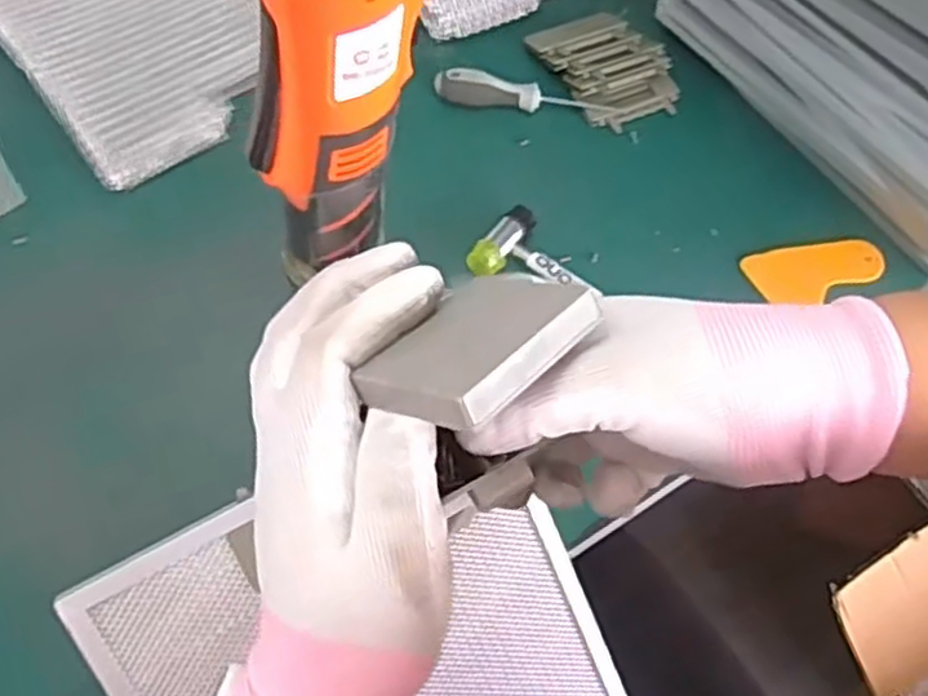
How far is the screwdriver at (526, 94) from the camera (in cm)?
73.4
